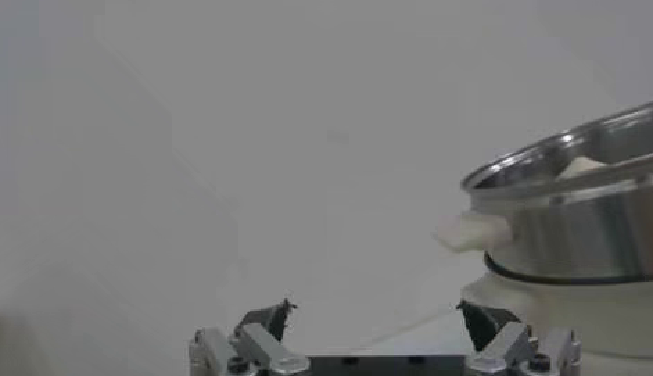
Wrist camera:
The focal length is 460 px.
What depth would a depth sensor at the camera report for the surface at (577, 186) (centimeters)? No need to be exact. 26
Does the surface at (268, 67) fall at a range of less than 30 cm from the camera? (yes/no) No.
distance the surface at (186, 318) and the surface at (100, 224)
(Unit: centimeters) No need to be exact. 18
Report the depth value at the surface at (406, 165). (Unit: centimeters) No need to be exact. 67
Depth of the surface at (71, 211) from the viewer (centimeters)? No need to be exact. 63
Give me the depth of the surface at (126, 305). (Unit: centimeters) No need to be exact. 65
